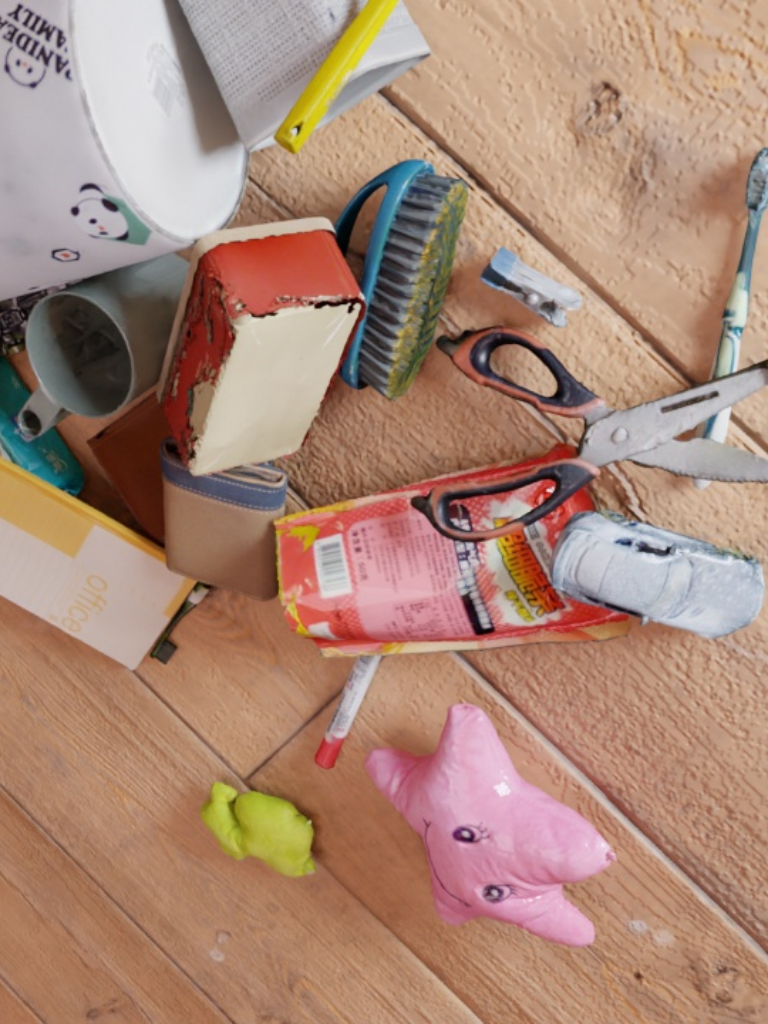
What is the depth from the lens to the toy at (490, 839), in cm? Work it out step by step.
Edge pixels: (389, 749), (582, 947)
True span across the view ≈ 18.7 cm
Span in pixels = sqrt((582 - 389)^2 + (947 - 749)^2) = 277 px
Focal length ≈ 1310 px
Depth = focal length * true span / span in pixels = 1310 * 18.7 / 277 = 88.4 cm
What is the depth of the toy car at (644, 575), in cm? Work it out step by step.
Edge pixels: (556, 545), (762, 607)
True span across the view ≈ 12.3 cm
Span in pixels = sqrt((762 - 556)^2 + (607 - 545)^2) = 215 px
Depth = focal length * true span / span in pixels = 1310 * 12.3 / 215 = 74.9 cm
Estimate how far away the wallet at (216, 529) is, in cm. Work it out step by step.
Edge pixels: (262, 462), (262, 600)
True span across the view ≈ 9.4 cm
Span in pixels = 600 - 462 = 138 px
Depth = focal length * true span / span in pixels = 1310 * 9.4 / 138 = 89.2 cm
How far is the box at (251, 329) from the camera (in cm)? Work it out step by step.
Edge pixels: (294, 220), (228, 469)
True span across the view ≈ 15.3 cm
Span in pixels = sqrt((294 - 228)^2 + (469 - 220)^2) = 258 px
Depth = focal length * true span / span in pixels = 1310 * 15.3 / 258 = 77.7 cm
